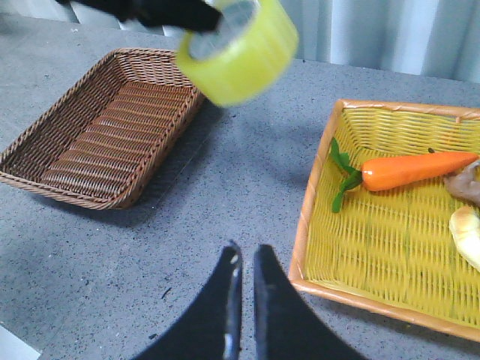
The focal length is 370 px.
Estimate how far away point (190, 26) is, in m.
0.331
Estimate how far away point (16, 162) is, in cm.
55.5
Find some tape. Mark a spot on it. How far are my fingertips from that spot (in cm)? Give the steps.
Where the fingertips would meet: at (245, 271), depth ≈ 11.7 cm
Tape: at (232, 63), depth ≈ 28.2 cm
Forward = object depth - fingertip depth = 28.2 - 11.7 = 16.5 cm
Right of the fingertips ≈ -0.8 cm
Down from the fingertips ≈ -11.5 cm
Total distance = √(forward² + right² + down²) = √(16.5² + (-0.8)² + (-11.5)²) = 20.1 cm
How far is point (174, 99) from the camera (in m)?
0.660
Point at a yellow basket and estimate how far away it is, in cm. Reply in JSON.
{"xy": [382, 256], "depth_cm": 41.2}
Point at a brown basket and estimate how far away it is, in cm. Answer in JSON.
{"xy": [92, 151], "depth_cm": 60.3}
